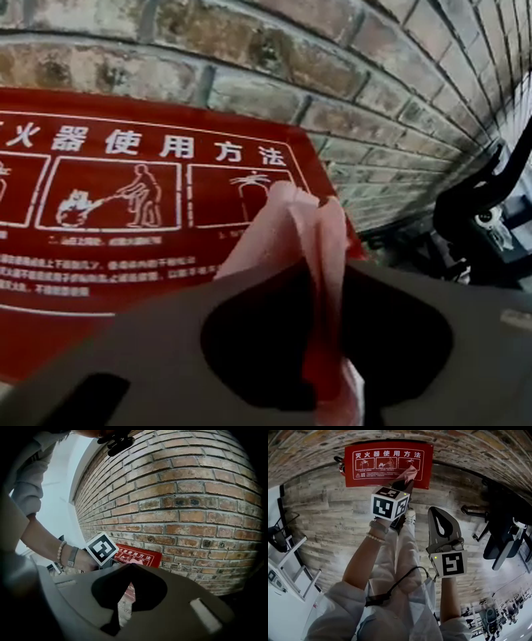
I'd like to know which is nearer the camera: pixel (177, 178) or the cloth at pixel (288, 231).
the cloth at pixel (288, 231)

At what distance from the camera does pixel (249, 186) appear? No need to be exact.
approximately 148 millimeters

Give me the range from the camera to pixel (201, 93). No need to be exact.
approximately 179 millimeters

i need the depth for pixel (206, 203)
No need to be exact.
approximately 129 millimeters

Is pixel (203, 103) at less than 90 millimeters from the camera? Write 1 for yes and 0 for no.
0

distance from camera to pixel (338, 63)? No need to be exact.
approximately 174 millimeters

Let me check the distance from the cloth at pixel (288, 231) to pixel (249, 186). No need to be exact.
approximately 63 millimeters

